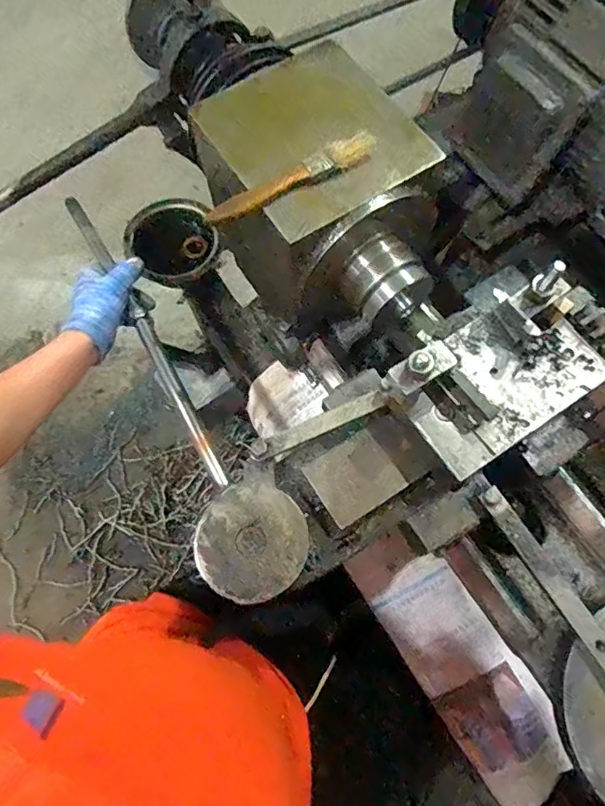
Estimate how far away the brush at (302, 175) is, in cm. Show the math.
Edges: (206, 216), (375, 140)
Real size across the view ≈ 14.9 cm
Size in pixels = √((375 - 206)² + (216 - 140)²) = 185 px
Focal length ≈ 510 px
Depth = focal length × real size / size in pixels = 510 × 14.9 / 185 = 41.1 cm
